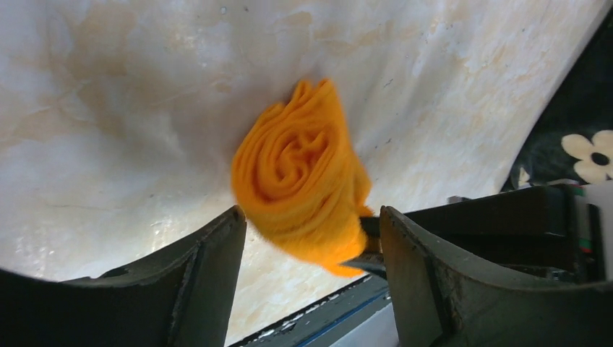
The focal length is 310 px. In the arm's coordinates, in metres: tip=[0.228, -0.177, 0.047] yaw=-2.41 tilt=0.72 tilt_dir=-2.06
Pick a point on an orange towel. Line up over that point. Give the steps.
Orange towel: pixel (301, 182)
Going straight down, the gripper lands at: (265, 174)
Gap right in the picture ≈ -0.002 m
Gap up in the picture ≈ 0.018 m, ignoring height (the point only appears below the landing spot because of the viewpoint)
Picture right, in the arm's axes = (cos(yaw), sin(yaw)) = (cos(-2.41), sin(-2.41)) = (-0.744, -0.668)
Picture up, in the arm's axes = (-sin(yaw), cos(yaw)) = (0.668, -0.744)
Move = gap right · picture right + gap up · picture up = -0.002 · (-0.744, -0.668) + 0.018 · (0.668, -0.744) = (0.014, -0.012) m
New position = tip + move = (0.228, -0.177) + (0.014, -0.012) = (0.242, -0.189) m
Distance to move = √(0.014² + (-0.012)²) = 0.018 m
Lined up before the move (within 0.02 m)? 0.018 < 0.02, so yes
